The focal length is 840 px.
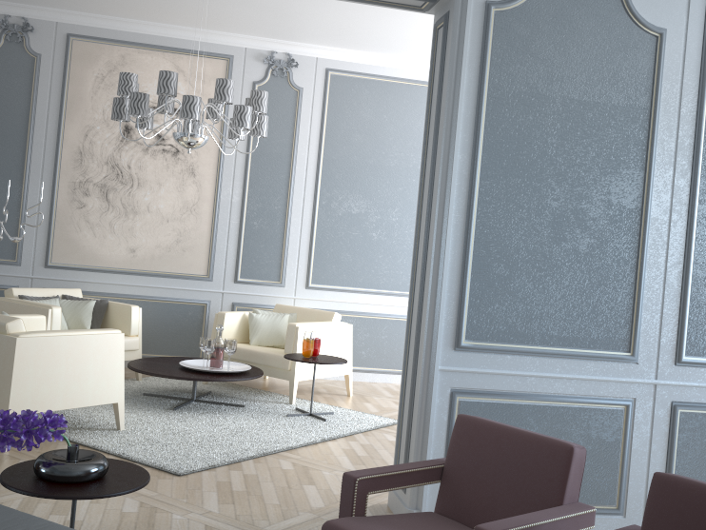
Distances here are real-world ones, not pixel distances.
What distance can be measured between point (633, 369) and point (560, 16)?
1.53m

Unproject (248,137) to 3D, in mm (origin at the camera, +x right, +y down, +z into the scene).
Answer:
(-850, -1042, 6874)

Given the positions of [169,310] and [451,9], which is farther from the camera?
[169,310]

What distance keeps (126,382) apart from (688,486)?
15.4 feet

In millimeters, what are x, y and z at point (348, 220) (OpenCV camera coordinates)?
(-36, -376, 7060)

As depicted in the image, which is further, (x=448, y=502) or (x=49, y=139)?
(x=49, y=139)

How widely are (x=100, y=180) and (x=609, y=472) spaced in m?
4.62

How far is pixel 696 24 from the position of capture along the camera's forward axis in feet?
11.8

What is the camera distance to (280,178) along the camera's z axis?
694 centimetres

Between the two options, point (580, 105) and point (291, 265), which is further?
point (291, 265)

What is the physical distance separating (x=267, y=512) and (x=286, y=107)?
4.12 meters

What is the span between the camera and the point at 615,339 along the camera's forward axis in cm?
359

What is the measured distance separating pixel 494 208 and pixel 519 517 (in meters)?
1.56

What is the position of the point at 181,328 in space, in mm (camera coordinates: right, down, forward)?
(-1382, 511, 6839)

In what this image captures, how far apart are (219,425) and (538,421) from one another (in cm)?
212

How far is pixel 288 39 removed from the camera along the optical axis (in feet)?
22.2

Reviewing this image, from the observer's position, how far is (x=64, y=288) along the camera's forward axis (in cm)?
630

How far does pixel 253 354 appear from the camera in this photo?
6.02 m

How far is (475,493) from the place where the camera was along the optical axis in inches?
101

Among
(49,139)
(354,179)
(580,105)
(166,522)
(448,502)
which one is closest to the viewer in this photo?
(448,502)

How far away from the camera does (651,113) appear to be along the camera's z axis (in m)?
3.58

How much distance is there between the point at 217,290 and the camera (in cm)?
688

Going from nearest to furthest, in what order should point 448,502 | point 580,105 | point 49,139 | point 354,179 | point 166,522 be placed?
point 448,502 → point 166,522 → point 580,105 → point 49,139 → point 354,179
